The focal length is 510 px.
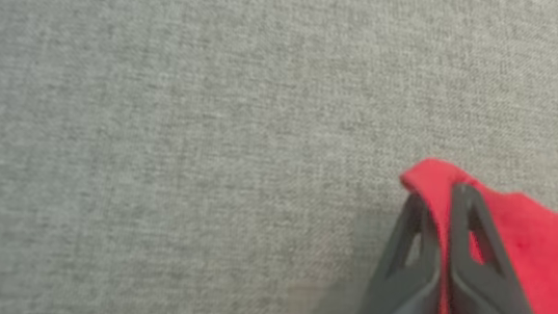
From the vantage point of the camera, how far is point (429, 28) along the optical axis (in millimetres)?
143

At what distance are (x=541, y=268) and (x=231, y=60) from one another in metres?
0.094

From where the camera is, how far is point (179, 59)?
12.9 centimetres

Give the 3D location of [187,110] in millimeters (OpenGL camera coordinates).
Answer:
(-20, 10, -125)

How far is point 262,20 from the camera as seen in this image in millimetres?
137

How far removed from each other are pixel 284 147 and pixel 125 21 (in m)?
0.047

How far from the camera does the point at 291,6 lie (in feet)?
0.458

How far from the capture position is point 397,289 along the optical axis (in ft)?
0.243

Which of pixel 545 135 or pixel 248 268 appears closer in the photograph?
pixel 248 268

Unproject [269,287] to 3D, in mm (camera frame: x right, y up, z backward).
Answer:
(-2, -28, -111)

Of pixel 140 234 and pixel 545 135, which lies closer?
pixel 140 234

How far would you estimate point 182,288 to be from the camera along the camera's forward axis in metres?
0.110

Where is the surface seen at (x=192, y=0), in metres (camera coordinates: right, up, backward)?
(-0.020, 0.039, -0.136)

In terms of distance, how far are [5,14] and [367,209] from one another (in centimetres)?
9.1

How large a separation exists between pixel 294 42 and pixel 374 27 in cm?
2.3

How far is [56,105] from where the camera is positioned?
0.401 feet

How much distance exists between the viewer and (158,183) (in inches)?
4.63

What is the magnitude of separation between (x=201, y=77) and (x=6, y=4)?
0.144 ft

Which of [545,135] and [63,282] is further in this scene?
[545,135]

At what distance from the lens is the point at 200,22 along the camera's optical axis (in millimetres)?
134

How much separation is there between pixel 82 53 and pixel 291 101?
4.6cm
